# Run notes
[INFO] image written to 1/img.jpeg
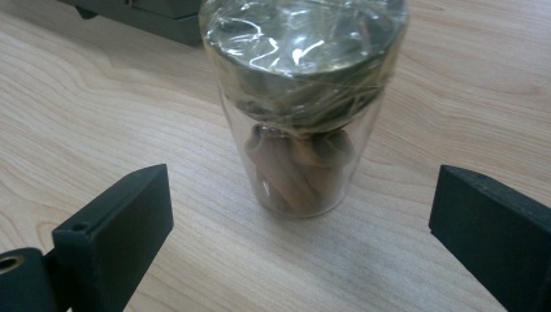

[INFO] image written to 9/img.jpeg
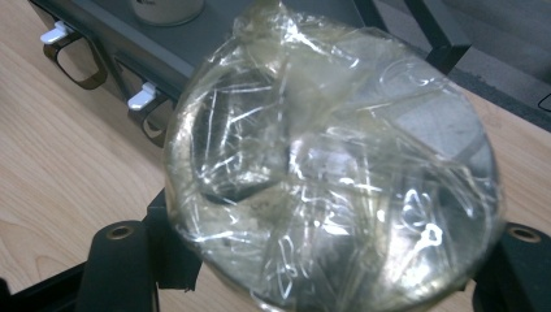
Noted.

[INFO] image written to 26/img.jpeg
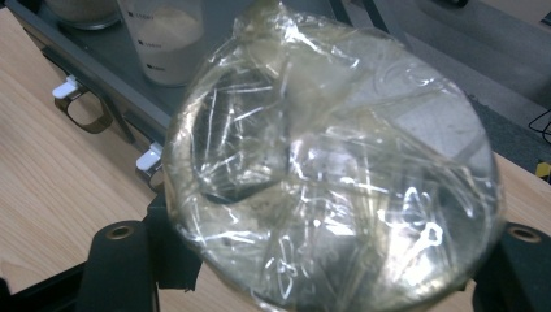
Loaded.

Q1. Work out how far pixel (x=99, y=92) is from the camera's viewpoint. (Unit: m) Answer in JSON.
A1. {"estimate_m": 0.222}

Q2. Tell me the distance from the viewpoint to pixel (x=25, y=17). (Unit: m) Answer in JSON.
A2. {"estimate_m": 0.221}

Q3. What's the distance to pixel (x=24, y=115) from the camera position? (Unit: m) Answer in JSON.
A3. {"estimate_m": 0.330}

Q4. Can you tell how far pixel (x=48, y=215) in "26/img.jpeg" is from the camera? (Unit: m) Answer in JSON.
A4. {"estimate_m": 0.277}

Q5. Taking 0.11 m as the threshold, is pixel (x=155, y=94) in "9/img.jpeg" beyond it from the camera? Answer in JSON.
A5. {"estimate": true}

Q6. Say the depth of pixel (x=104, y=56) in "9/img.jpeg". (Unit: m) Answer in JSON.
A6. {"estimate_m": 0.226}

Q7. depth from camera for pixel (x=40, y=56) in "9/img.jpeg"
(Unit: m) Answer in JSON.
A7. {"estimate_m": 0.343}

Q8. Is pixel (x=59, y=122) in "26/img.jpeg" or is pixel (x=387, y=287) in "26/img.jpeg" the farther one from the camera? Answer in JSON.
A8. {"estimate": "pixel (x=59, y=122) in \"26/img.jpeg\""}

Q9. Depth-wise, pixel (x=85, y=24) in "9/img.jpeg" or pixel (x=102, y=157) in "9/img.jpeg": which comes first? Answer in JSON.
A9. {"estimate": "pixel (x=85, y=24) in \"9/img.jpeg\""}

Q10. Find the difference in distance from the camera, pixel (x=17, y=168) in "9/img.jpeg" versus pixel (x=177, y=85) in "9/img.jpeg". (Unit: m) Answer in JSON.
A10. {"estimate_m": 0.087}

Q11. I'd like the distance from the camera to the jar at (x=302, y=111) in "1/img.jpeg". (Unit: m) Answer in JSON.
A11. {"estimate_m": 0.068}

